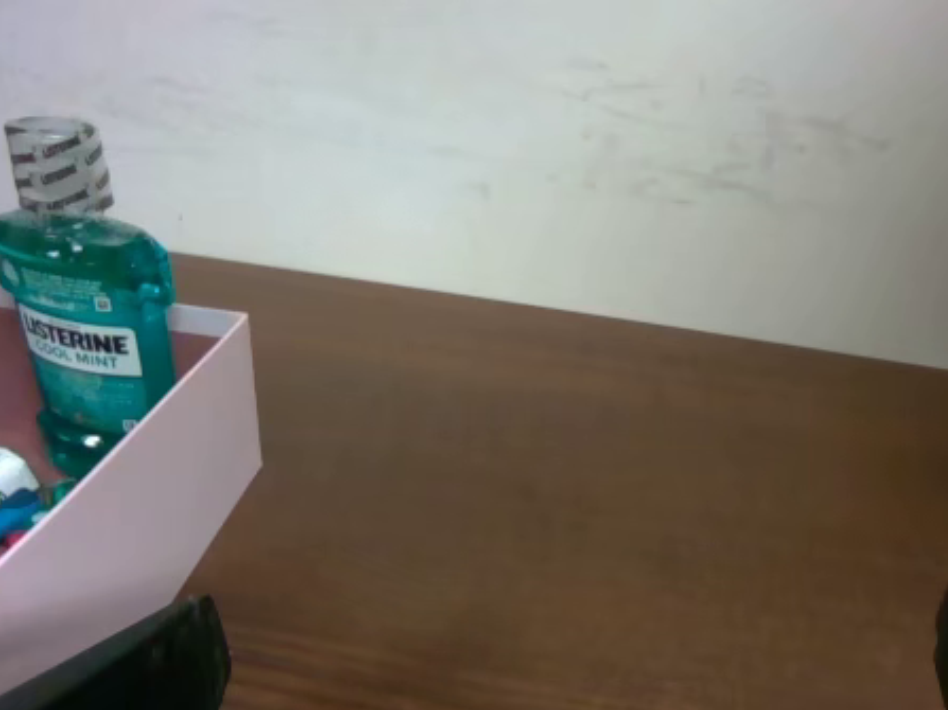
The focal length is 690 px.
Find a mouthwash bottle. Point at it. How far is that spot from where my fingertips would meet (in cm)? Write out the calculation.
Where the fingertips would meet: at (554, 631), depth ≈ 9.5 cm
Mouthwash bottle: at (79, 263), depth ≈ 28.3 cm
Ahead = object depth − fingertip depth = 28.3 − 9.5 = 18.8 cm
Right of the fingertips ≈ -19.7 cm
Down from the fingertips ≈ -8.3 cm
Straight-line distance = √(ahead² + right² + down²) = √(18.8² + (-19.7)² + (-8.3)²) = 28.5 cm
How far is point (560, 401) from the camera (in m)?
0.488
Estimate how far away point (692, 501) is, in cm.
40.8
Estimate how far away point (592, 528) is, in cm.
37.4
